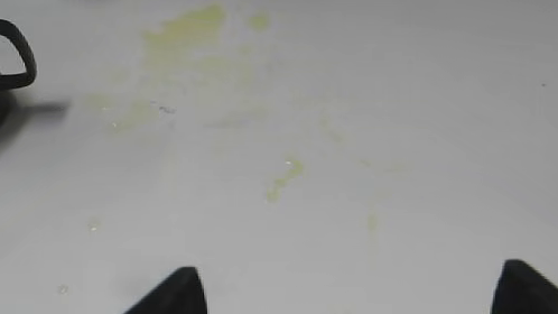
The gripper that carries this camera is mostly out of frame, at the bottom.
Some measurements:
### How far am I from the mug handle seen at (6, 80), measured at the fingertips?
~382 mm

